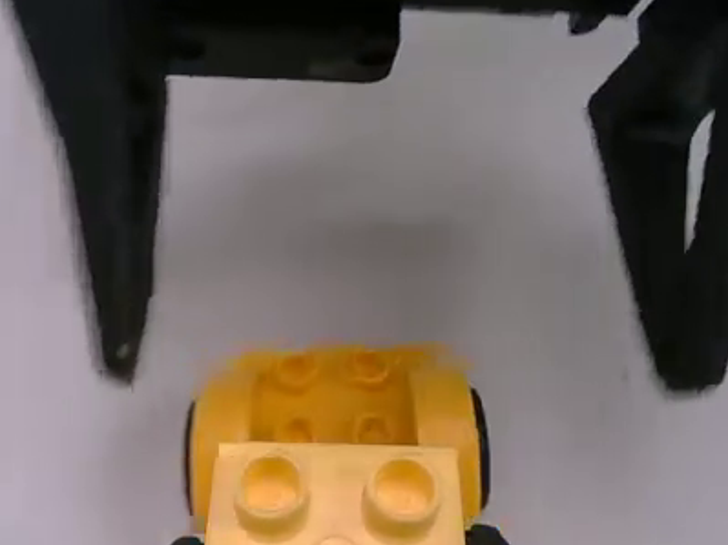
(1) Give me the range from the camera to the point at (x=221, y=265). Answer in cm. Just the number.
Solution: 21.0
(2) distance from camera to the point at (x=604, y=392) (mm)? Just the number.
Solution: 180
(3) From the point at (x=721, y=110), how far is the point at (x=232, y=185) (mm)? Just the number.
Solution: 151
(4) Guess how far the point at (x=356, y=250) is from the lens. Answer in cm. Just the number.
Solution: 21.3
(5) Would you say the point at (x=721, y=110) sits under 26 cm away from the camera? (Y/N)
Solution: Y
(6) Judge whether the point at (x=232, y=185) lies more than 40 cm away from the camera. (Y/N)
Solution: N
